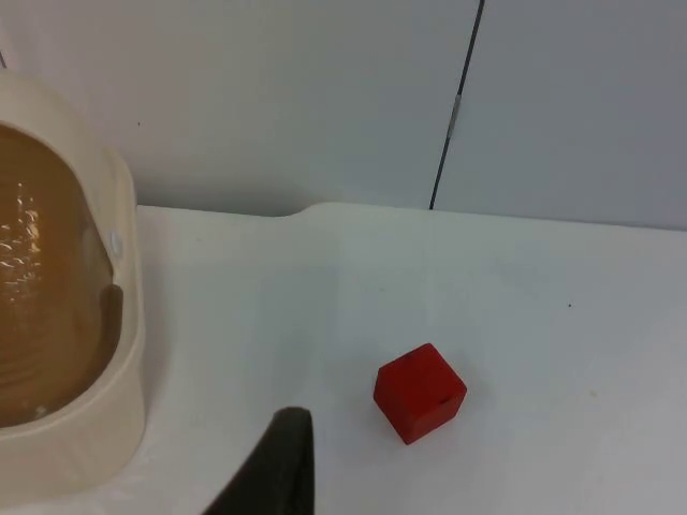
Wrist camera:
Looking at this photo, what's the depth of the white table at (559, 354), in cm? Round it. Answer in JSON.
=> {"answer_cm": 59}
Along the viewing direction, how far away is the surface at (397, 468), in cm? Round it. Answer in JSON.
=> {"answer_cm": 51}
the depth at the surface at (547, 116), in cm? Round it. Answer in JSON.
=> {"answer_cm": 60}
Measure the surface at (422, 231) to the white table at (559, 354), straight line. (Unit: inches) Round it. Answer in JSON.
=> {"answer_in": 7}
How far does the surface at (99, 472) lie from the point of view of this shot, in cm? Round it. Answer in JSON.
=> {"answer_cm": 47}
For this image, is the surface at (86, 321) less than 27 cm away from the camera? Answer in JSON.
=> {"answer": false}
